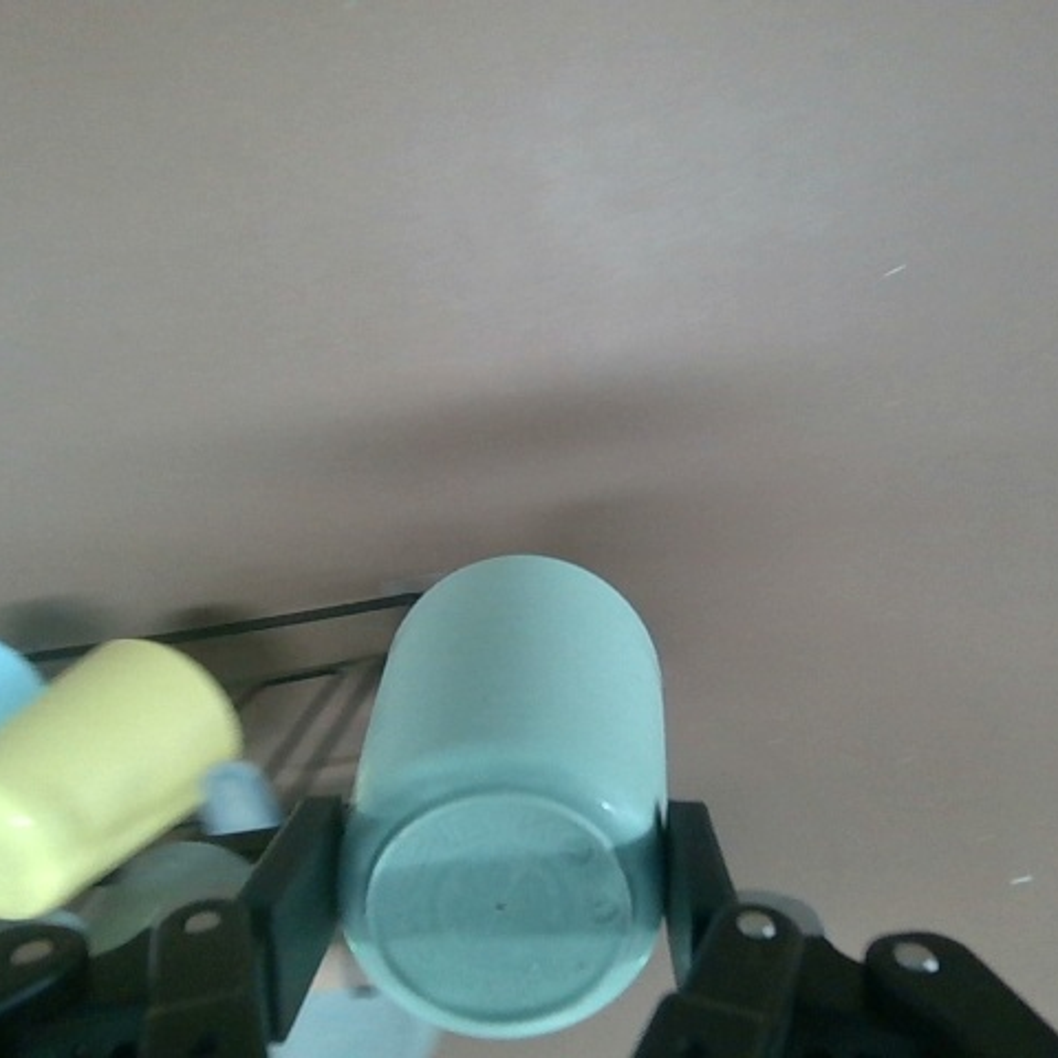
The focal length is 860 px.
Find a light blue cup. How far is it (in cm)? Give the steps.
Pixel: (503, 849)
Endpoints: (357, 790), (665, 802)
Apparent size = sqrt((665 - 357)**2 + (802 - 790)**2) = 308 px
Actual size ~ 5.3 cm
Distance = focal length * actual size / apparent size = 860 * 5.3 / 308 = 14.8 cm
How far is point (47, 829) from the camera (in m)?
0.27
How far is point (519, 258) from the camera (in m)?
0.38
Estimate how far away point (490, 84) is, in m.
0.36
